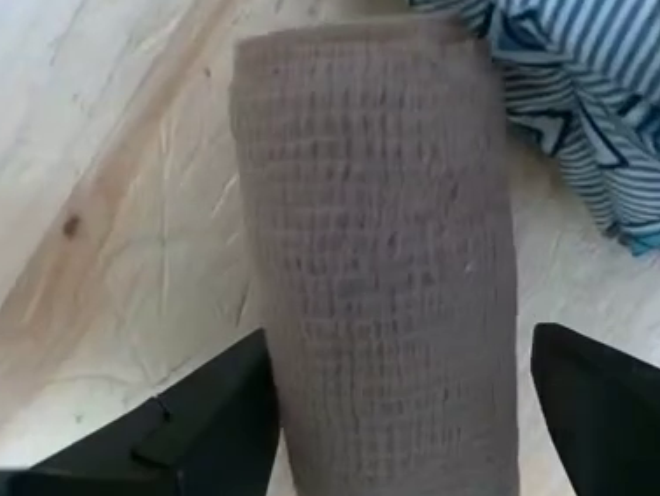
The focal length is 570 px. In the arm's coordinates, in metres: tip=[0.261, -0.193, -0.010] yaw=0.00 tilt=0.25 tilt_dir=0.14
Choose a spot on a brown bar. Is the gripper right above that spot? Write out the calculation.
Brown bar: pixel (379, 256)
Spot straight below the gripper: (409, 342)
Error right in the picture: about -0.012 m
Error up in the picture: about 0.025 m
Picture right, in the arm's axes = (cos(yaw), sin(yaw)) = (cos(0.00), sin(0.00)) = (1.000, 0.000)
Picture up, in the arm's axes = (-sin(yaw), cos(yaw)) = (0.000, 1.000)
Move = error right * picture right + error up * picture up = -0.012 * (1.000, 0.000) + 0.025 * (0.000, 1.000) = (-0.012, 0.025) m
New position = tip + move = (0.261, -0.193) + (-0.012, 0.025) = (0.249, -0.168) m
Distance to move = sqrt((-0.012)^2 + 0.025^2) = 0.028 m
Lined up (within 0.02 m)? 0.028 >= 0.02, so no
